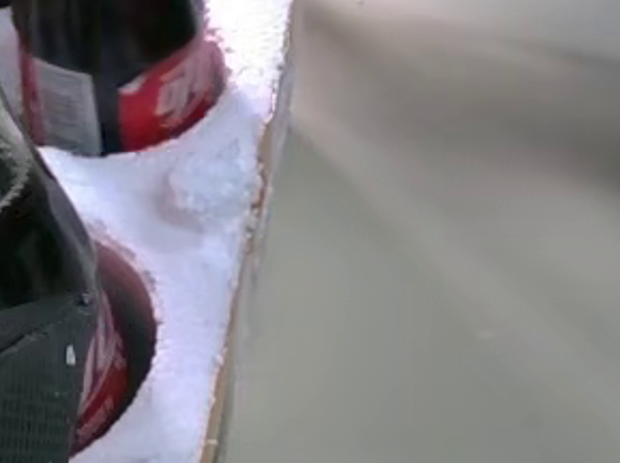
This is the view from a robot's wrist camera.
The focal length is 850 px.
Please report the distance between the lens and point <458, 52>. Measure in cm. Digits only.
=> 39
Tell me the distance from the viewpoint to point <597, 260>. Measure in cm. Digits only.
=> 31
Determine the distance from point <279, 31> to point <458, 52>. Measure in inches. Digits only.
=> 7
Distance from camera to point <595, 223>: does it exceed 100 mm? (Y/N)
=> Y
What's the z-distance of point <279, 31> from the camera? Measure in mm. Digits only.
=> 241
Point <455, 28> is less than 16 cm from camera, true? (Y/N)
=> N
